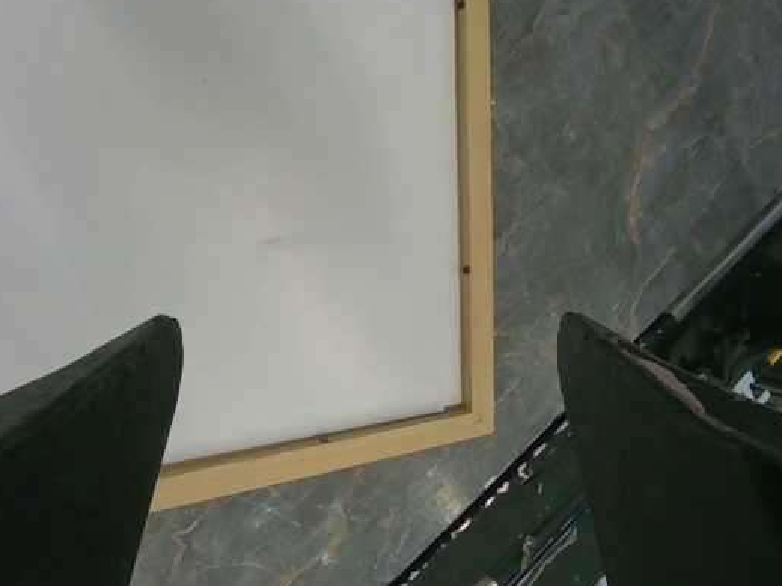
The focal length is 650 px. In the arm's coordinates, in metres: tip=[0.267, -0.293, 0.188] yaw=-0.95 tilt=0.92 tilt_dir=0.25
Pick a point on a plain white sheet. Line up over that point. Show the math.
Plain white sheet: pixel (91, 122)
Where the gripper would land: (207, 271)
Offset right in the image ≈ -0.049 m
Offset up in the image ≈ 0.067 m
Image right, in the arm's axes = (cos(yaw), sin(yaw)) = (cos(-0.95), sin(-0.95)) = (0.582, -0.813)
Image up, in the arm's axes = (-sin(yaw), cos(yaw)) = (0.813, 0.582)
Move = offset right * image right + offset up * image up = -0.049 * (0.582, -0.813) + 0.067 * (0.813, 0.582) = (0.026, 0.079) m
Target = tip + move = (0.267, -0.293) + (0.026, 0.079) = (0.293, -0.214) m
Length of the move = sqrt(0.026^2 + 0.079^2) = 0.083 m
Lined up to begin with (within 0.02 m)? 0.083 >= 0.02, so no
